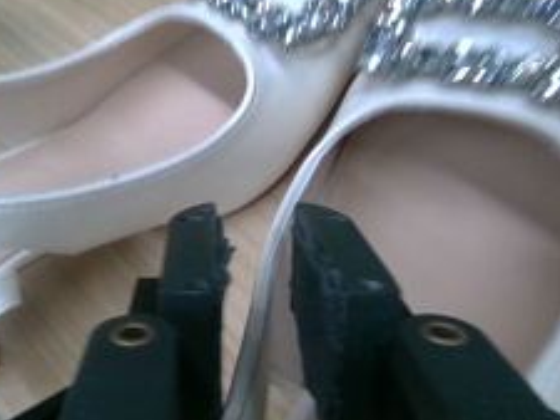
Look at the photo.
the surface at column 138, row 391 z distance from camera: 6 cm
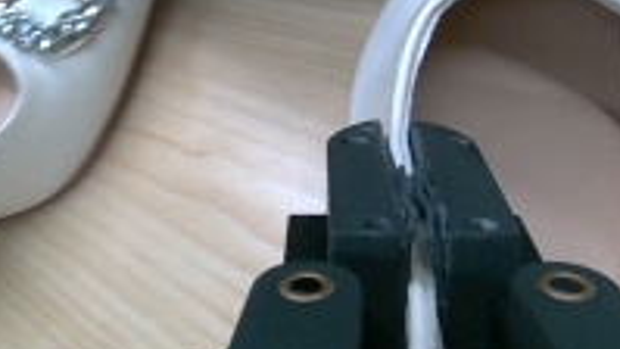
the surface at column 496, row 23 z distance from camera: 16 cm
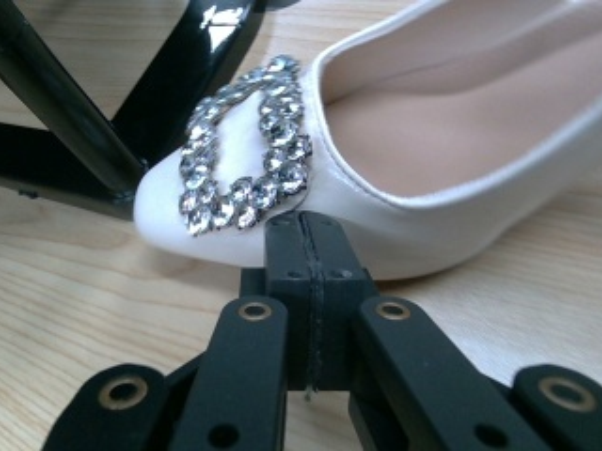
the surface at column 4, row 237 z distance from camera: 17 cm
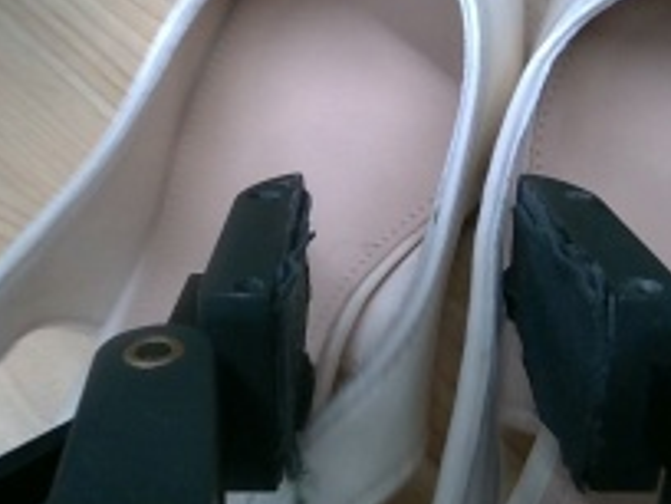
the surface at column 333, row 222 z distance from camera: 15 cm
